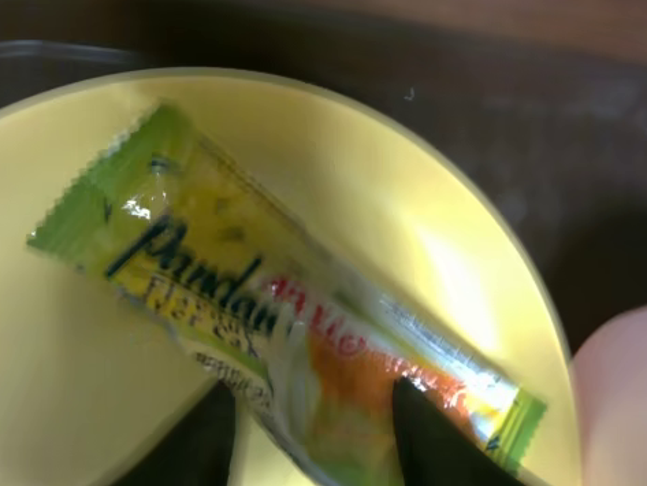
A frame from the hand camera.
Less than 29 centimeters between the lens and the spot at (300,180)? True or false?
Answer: True.
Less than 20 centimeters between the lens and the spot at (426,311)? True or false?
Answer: True.
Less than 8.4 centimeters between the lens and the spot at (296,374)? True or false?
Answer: False.
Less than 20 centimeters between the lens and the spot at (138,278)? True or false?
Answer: True.
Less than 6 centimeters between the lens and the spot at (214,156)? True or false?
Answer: False.
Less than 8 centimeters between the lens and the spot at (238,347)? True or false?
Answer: False.
